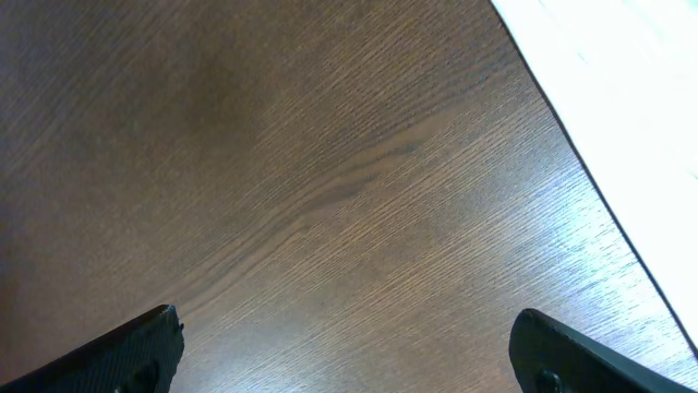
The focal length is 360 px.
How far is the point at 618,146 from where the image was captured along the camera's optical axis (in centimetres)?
22.3

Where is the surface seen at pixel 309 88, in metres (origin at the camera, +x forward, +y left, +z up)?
(0.241, 0.025, 0.072)

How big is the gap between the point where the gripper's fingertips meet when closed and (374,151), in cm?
16.4

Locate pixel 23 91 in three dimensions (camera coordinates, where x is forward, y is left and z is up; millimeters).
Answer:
(269, 247, 80)

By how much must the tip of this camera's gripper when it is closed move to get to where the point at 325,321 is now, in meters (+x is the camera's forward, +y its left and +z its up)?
(0.185, 0.016, -0.065)

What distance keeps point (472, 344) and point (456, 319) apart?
2.5cm

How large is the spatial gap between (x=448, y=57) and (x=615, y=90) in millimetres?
104

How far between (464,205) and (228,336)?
0.217 meters

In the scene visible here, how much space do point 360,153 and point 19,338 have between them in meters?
0.362

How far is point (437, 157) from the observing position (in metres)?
0.239

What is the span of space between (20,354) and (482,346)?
0.416 meters

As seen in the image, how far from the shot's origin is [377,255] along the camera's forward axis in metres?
0.261

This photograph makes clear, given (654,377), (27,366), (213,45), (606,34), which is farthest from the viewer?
(27,366)

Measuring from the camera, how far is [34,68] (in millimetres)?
264

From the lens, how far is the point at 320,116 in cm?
24.4

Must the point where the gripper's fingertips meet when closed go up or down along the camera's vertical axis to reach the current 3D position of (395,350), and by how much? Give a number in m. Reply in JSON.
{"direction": "down", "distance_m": 0.087}

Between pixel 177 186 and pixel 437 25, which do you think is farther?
pixel 177 186

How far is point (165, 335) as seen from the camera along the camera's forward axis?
87 mm

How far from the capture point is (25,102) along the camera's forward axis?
0.271 meters

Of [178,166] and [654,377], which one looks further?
[178,166]

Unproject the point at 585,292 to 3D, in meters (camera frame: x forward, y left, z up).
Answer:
(0.247, -0.169, -0.068)

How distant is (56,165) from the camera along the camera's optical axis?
0.919ft

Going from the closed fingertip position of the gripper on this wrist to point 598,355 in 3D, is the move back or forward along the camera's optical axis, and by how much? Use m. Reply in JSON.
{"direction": "back", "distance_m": 0.028}

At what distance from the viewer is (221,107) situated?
0.252 metres

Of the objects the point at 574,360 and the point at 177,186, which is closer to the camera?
the point at 574,360

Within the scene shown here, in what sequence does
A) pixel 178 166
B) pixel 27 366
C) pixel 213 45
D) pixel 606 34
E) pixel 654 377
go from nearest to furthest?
pixel 654 377
pixel 606 34
pixel 213 45
pixel 178 166
pixel 27 366

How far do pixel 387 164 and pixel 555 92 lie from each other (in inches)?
4.50
